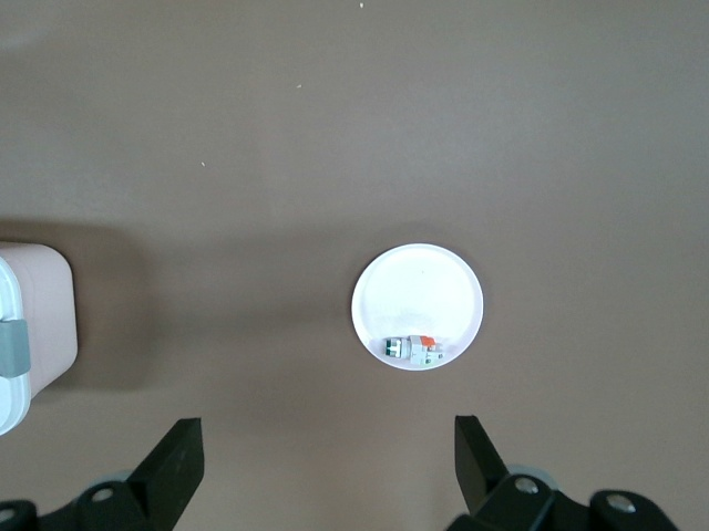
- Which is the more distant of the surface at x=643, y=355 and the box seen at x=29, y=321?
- The surface at x=643, y=355
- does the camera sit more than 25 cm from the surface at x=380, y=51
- Yep
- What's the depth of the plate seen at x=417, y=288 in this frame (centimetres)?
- 61.1 cm
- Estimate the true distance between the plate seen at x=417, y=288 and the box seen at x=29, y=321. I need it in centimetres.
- 48.6 cm
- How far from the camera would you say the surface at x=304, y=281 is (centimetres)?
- 61.6 cm
